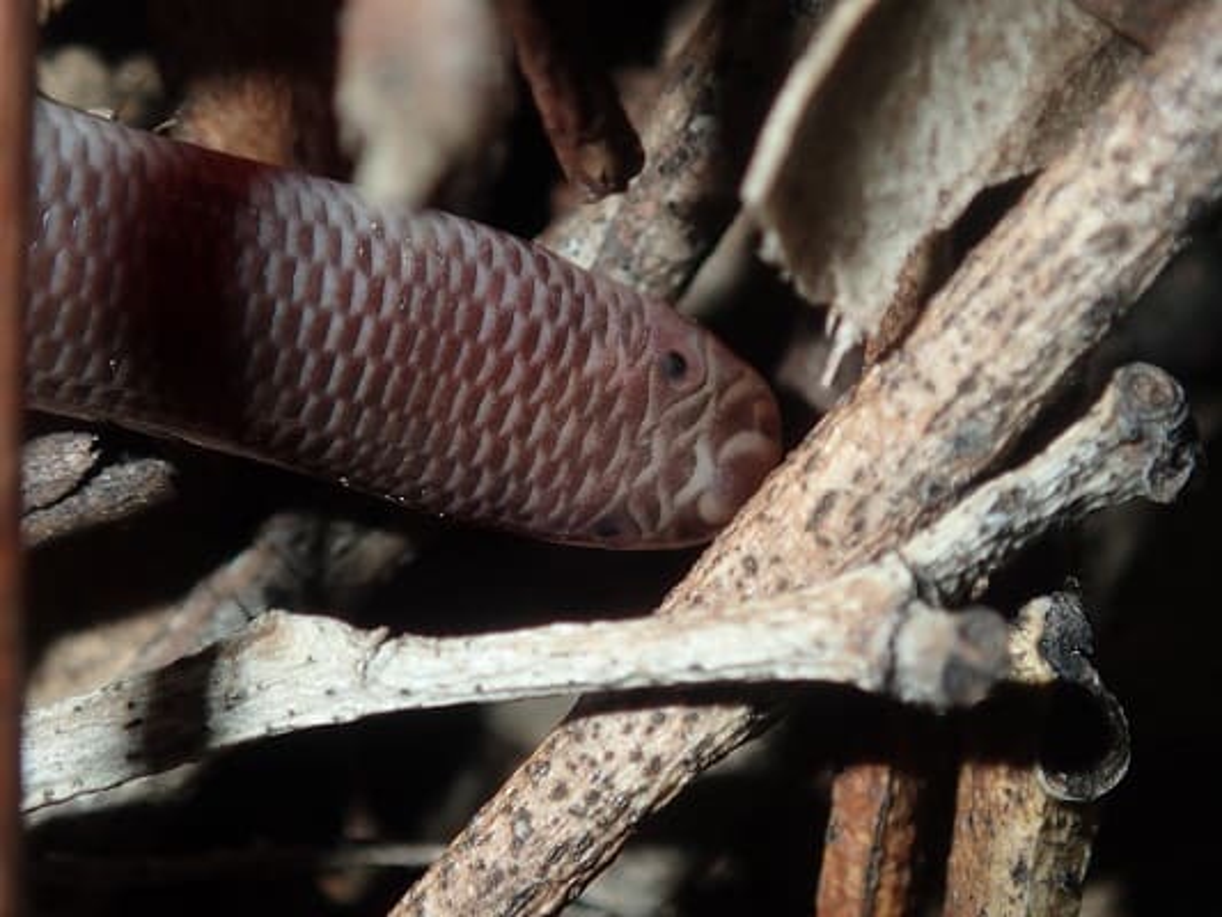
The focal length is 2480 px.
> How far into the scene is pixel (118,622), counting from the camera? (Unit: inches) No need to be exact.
About 4 inches.
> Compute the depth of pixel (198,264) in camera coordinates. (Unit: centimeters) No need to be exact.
Somewhere near 9 centimeters.
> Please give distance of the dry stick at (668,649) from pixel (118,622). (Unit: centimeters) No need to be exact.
The distance is about 4 centimeters.
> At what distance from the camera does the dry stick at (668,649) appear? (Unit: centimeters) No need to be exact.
Roughly 8 centimeters from the viewpoint.
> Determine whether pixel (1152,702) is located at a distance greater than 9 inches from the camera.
No
